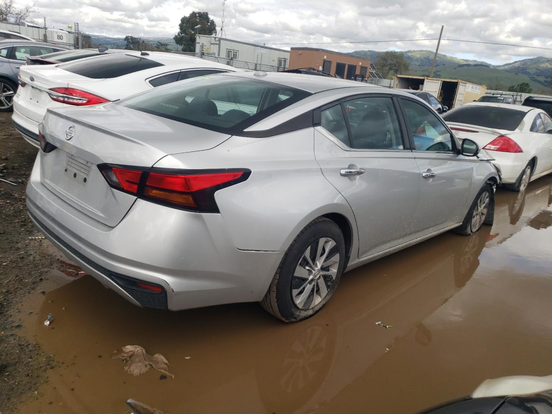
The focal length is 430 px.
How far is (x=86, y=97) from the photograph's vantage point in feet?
15.8

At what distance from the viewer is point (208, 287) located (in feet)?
7.63

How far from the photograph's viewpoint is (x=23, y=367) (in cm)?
230

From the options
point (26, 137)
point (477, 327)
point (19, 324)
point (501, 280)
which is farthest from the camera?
point (26, 137)

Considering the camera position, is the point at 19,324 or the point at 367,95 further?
the point at 367,95

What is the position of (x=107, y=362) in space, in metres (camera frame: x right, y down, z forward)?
(-0.95, 0.87, 2.43)

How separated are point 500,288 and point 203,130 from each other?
10.2 ft

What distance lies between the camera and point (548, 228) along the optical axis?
20.0 feet

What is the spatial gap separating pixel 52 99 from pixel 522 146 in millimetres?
6974

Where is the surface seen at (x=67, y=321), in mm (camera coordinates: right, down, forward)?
(-1323, 722, 2750)

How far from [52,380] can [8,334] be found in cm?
55

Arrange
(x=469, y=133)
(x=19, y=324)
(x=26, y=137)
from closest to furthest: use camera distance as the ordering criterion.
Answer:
(x=19, y=324), (x=26, y=137), (x=469, y=133)

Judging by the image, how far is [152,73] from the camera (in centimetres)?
552

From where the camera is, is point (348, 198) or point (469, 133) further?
point (469, 133)

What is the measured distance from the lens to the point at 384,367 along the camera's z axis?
2.67 metres

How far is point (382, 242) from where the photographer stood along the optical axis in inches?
137

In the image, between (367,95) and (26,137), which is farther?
(26,137)

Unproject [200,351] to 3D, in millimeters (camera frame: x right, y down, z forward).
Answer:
(-457, 875, 2635)

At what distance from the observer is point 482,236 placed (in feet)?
17.7

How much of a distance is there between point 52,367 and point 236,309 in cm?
122

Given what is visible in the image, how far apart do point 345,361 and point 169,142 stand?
5.48 feet

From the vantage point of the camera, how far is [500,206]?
7020 mm

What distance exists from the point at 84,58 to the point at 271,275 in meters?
5.10
